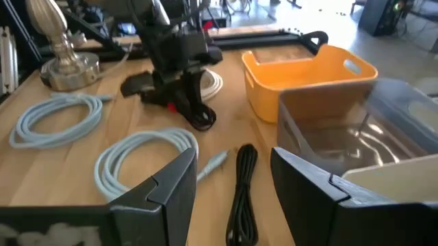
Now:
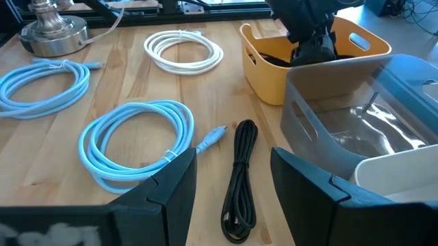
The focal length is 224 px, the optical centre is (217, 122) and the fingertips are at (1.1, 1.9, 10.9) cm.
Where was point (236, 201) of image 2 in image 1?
[239, 220]
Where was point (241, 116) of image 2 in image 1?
[242, 140]
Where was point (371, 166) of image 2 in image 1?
[358, 177]
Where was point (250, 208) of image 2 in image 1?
[252, 226]
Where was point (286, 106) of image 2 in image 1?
[279, 126]
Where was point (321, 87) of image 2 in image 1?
[315, 109]
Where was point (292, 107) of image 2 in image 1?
[284, 126]
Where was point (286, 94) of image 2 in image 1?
[279, 114]
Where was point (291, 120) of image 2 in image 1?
[285, 139]
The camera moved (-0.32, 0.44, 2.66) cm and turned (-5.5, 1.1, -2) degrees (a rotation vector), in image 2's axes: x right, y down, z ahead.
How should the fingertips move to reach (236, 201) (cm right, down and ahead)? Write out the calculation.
In image 1: (239, 220)
Lens distortion: small
Corrected for the turn = (239, 220) rotated by (5.5, -1.1, 2) degrees = (231, 196)
Parallax in x = 231 - 236 = -5 px, too small to triangulate
Estimated depth ~ 21.8 cm
Right of the camera = (x - centre x) * depth / focal length = (236 - 217) * 21.8 / 224 = 1.8 cm
Down from the camera = (y - centre y) * depth / focal length = (201 - 122) * 21.8 / 224 = 7.7 cm
Offset = (right, down, depth) - fingertips = (1.8, 7.7, 21.8) - (1.1, 1.9, 10.9) = (0.7, 5.8, 10.9) cm
Between the fingers? no
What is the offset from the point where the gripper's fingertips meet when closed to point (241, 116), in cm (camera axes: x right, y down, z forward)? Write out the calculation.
In image 1: (242, 140)
Lens distortion: small
Corrected for the turn = (242, 140) rotated by (5.5, -1.1, 2) degrees = (237, 119)
Parallax in x = 237 - 241 = -4 px, too small to triangulate
Estimated depth ~ 33.1 cm
Right of the camera = (x - centre x) * depth / focal length = (241 - 217) * 33.1 / 224 = 3.5 cm
Down from the camera = (y - centre y) * depth / focal length = (116 - 122) * 33.1 / 224 = -0.9 cm
Offset = (right, down, depth) - fingertips = (3.5, -0.9, 33.1) - (1.1, 1.9, 10.9) = (2.4, -2.8, 22.2) cm
Between the fingers? no
